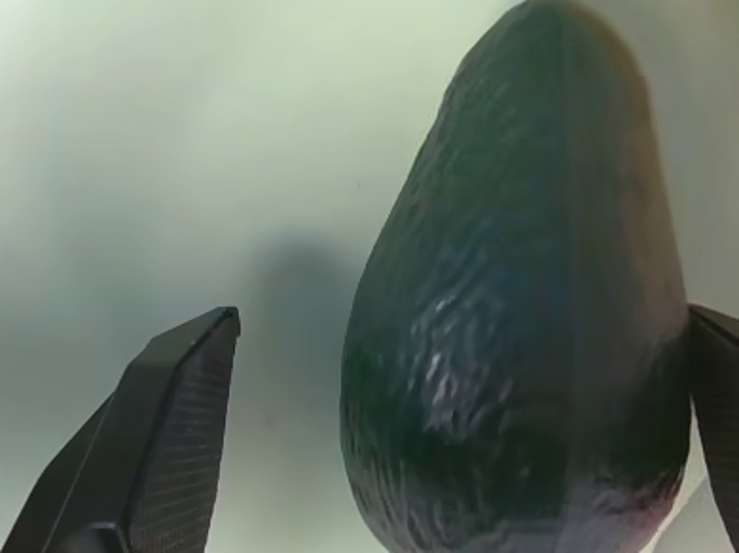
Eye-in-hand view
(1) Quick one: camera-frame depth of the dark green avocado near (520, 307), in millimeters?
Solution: 91 mm
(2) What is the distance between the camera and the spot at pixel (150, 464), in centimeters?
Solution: 8.6 cm
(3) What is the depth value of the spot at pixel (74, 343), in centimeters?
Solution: 14.4 cm
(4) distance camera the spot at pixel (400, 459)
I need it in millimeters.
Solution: 97 mm
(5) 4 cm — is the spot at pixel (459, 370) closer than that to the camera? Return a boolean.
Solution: false
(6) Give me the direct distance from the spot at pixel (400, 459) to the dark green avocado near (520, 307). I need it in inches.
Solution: 1.0 in
